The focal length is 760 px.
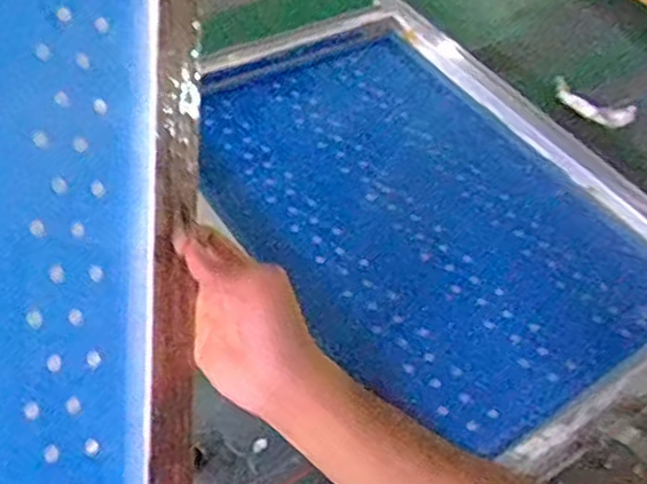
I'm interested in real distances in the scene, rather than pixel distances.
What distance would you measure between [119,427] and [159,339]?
7.0 centimetres

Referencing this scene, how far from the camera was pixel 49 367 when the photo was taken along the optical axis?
0.48 m

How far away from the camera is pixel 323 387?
51.4 centimetres

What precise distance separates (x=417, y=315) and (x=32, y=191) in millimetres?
478

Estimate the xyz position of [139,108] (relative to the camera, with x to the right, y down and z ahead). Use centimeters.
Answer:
(-13.2, -9.6, 53.3)

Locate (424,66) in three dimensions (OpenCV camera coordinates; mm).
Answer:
(154, -269, 1157)

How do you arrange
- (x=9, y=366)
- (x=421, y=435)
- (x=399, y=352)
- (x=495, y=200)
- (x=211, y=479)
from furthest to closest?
1. (x=495, y=200)
2. (x=399, y=352)
3. (x=211, y=479)
4. (x=421, y=435)
5. (x=9, y=366)

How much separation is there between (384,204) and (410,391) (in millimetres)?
266

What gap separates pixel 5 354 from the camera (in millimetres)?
455

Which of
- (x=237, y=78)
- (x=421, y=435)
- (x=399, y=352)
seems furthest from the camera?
(x=237, y=78)

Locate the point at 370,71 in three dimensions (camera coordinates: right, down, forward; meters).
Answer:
(0.070, -0.257, 1.133)

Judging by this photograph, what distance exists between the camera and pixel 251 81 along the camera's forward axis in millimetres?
1080

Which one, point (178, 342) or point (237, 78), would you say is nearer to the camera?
point (178, 342)

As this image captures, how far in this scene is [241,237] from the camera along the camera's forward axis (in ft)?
2.90

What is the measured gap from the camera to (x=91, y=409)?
49.5 centimetres

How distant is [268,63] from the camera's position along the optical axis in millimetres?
1106

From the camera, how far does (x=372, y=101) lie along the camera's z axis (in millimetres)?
1096

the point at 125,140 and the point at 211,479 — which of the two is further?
the point at 211,479

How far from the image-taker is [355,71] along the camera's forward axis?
112.3cm

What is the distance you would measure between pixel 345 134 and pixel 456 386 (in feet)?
1.32

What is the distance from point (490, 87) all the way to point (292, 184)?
33.3 centimetres

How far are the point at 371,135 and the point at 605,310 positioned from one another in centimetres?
38.3

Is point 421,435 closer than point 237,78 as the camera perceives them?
Yes
